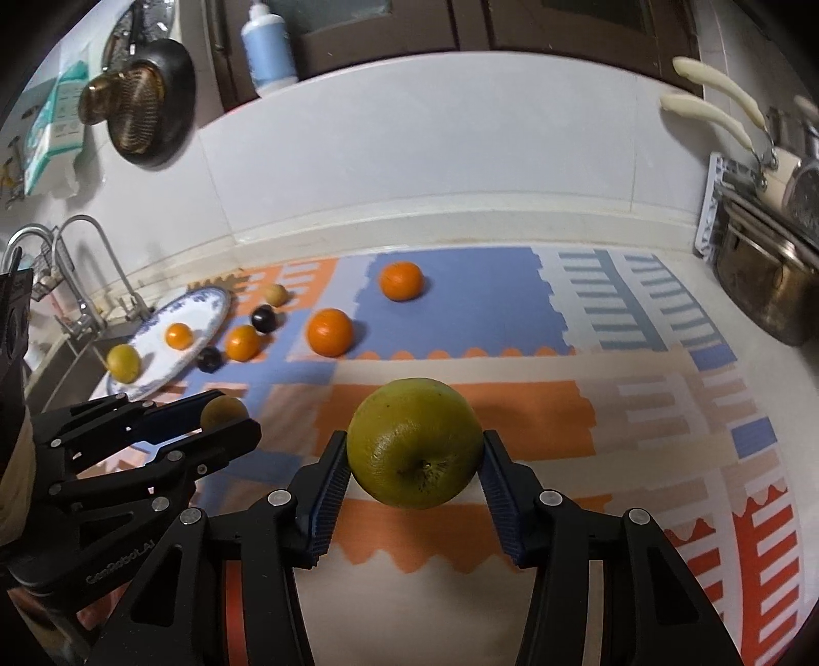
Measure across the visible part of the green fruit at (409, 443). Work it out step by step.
True span: about 4.5 cm
Endpoints: (346, 443), (482, 443)
Apparent span = 482 - 346 = 136 px
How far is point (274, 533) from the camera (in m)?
0.061
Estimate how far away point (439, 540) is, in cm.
14.2
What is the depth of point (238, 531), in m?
0.063
